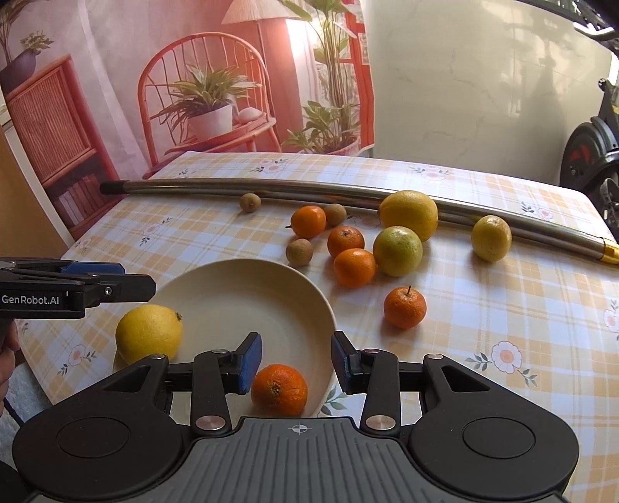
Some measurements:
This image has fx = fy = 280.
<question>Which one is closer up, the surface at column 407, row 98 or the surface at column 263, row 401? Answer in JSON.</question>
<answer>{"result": "surface at column 263, row 401"}</answer>
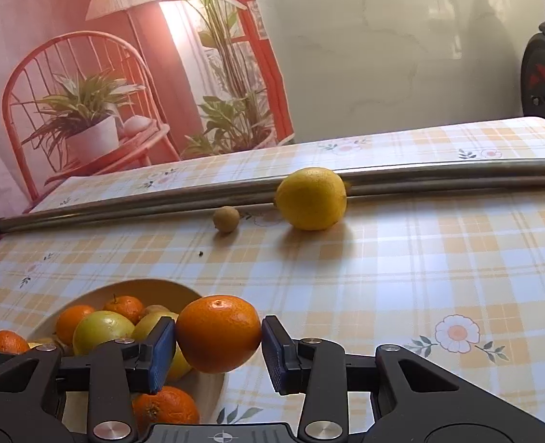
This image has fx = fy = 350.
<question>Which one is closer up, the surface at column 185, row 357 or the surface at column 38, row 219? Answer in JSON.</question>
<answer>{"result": "surface at column 185, row 357"}</answer>
